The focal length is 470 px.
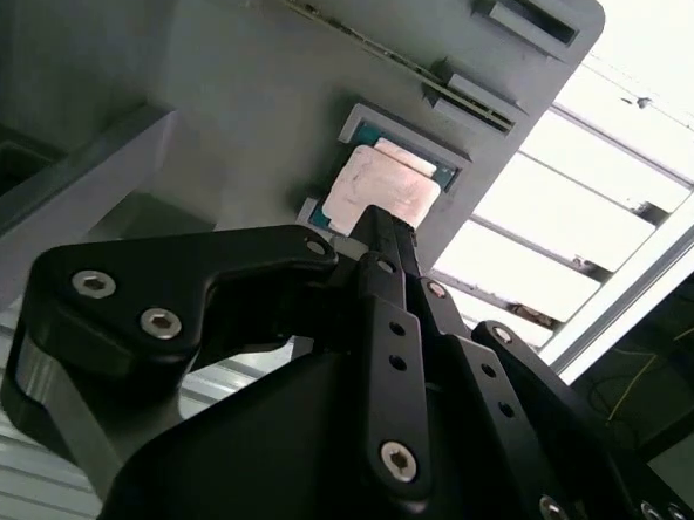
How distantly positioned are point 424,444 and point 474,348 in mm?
38

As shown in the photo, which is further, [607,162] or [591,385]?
[591,385]

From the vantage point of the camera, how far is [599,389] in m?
1.426

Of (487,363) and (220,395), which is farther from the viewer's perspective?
(220,395)

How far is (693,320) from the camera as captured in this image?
4.111ft

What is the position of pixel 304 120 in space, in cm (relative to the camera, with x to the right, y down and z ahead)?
(-1.9, -6.1, 20.3)

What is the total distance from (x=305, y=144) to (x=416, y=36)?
0.212ft

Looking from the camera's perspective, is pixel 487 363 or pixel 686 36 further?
pixel 686 36

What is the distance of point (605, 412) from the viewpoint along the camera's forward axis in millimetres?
1484

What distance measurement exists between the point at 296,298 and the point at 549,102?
0.148m

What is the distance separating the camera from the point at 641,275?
0.247 meters

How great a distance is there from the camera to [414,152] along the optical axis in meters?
0.198

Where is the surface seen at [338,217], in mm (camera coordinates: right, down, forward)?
(-4, -19, 212)

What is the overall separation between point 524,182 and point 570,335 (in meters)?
0.106

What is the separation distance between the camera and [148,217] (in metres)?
0.232

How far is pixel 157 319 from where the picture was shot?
7.4 cm

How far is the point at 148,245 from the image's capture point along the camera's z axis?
8.9cm

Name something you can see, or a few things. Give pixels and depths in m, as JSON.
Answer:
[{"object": "cpu", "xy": [385, 183], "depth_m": 0.202}]
